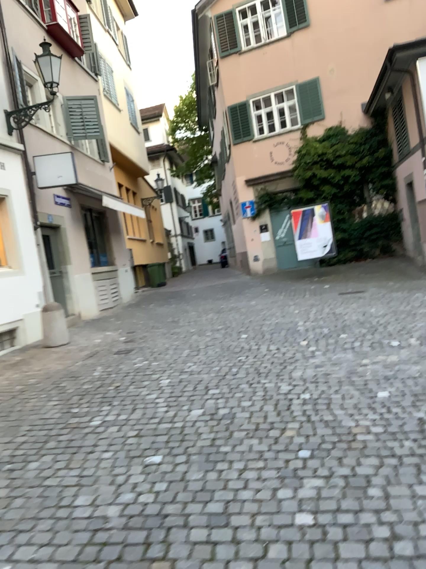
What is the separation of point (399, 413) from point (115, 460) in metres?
1.96

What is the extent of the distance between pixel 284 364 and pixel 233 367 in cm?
51

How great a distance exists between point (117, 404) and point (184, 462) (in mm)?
1317

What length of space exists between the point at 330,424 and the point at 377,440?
0.36 m

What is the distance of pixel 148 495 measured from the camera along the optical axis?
2.55 metres

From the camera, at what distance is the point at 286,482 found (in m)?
2.54

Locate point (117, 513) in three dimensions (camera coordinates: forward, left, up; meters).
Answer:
(2.42, 0.48, -1.20)

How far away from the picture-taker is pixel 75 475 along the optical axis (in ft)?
9.39

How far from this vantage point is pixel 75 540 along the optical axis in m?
2.25

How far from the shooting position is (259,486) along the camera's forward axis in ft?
8.28

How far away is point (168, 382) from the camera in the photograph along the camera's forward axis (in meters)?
4.51

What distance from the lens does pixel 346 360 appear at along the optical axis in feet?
15.4

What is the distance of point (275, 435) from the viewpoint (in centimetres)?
313

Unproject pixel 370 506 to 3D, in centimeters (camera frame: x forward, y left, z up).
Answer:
(225, -75, -109)

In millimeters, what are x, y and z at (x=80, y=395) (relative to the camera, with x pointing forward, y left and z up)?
(4371, 1220, -1082)

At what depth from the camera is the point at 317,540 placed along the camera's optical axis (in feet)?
6.76
